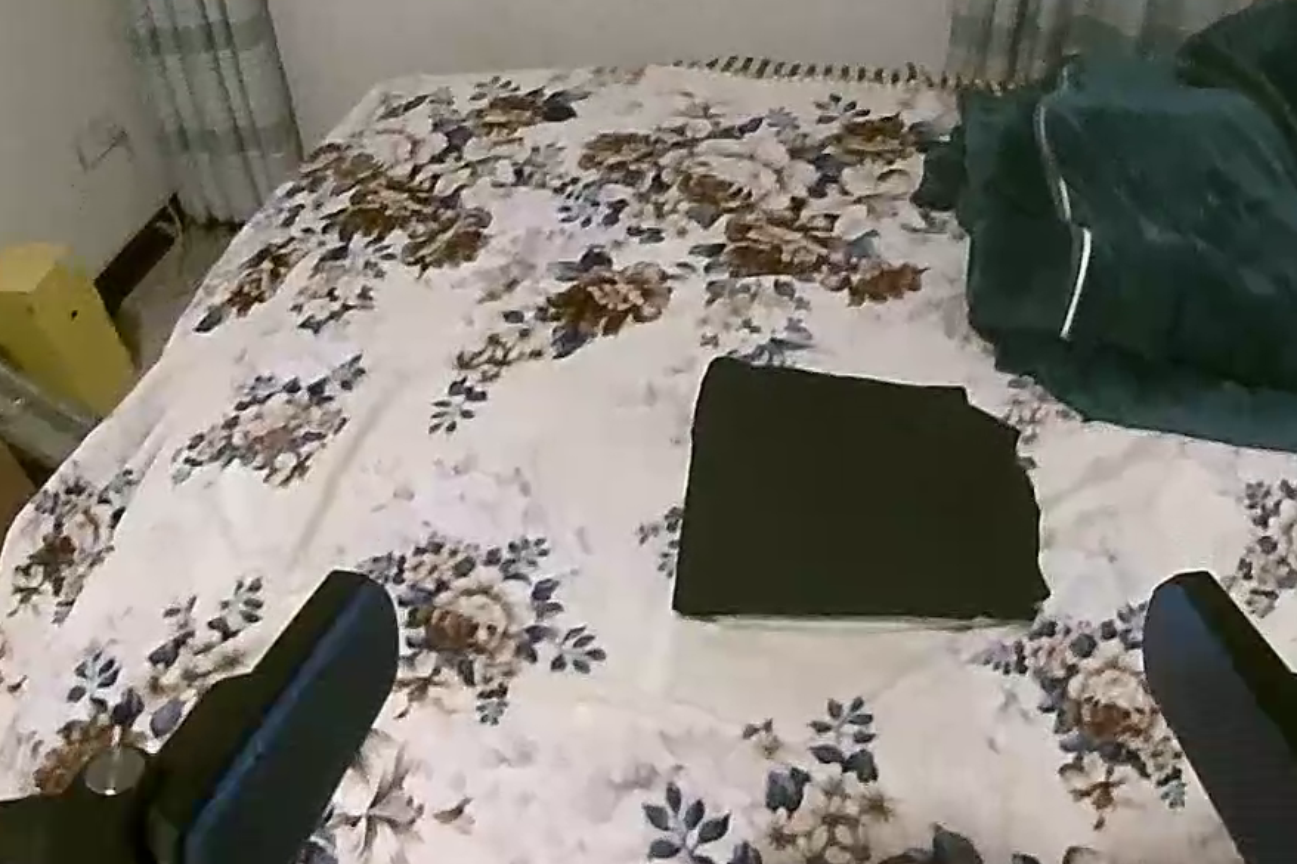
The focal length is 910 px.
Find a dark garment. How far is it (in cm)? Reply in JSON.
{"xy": [829, 494], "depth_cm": 86.8}
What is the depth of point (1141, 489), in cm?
92.2
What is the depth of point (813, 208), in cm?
123.7
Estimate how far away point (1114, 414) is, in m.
0.98
